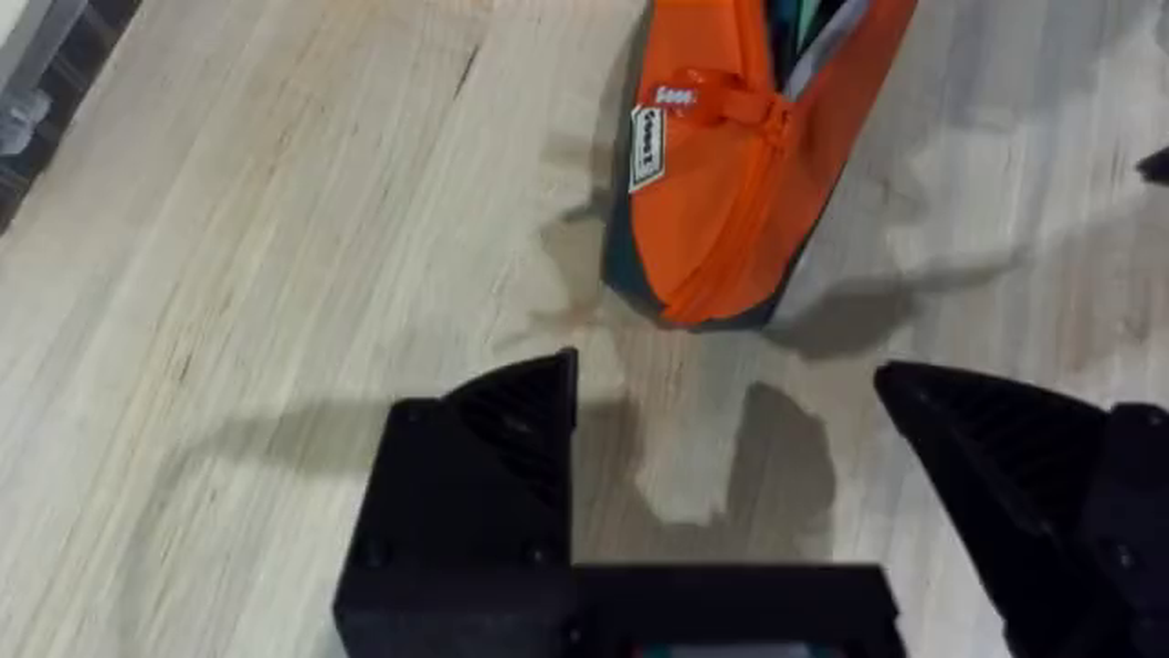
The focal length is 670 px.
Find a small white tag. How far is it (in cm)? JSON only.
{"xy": [647, 154], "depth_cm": 26.3}
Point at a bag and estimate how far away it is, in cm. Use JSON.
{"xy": [727, 167], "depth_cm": 22.6}
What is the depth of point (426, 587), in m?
0.119
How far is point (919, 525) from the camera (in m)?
0.295
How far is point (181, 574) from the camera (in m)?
0.242
